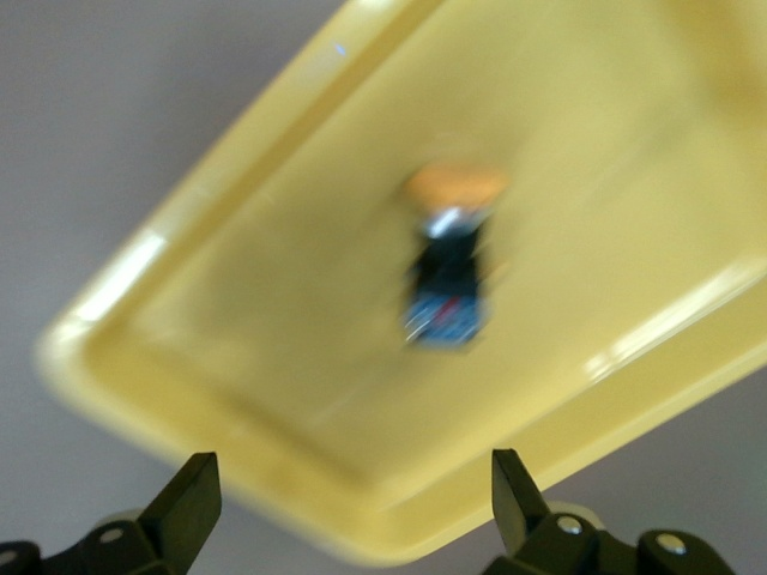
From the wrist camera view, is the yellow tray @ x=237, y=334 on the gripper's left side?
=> yes
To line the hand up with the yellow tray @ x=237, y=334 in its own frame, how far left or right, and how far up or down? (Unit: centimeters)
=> 6.7 centimeters left, then 2.6 centimeters up
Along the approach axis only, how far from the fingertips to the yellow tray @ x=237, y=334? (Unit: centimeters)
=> ~8.7 centimeters
